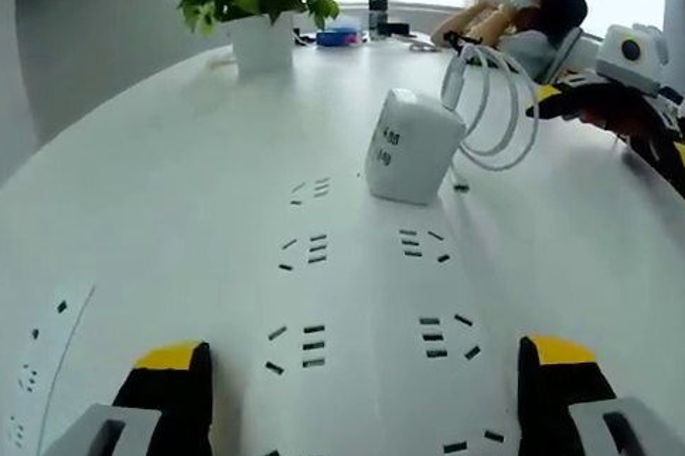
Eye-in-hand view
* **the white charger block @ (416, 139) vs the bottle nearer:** The white charger block.
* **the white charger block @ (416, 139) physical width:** 39 millimetres.
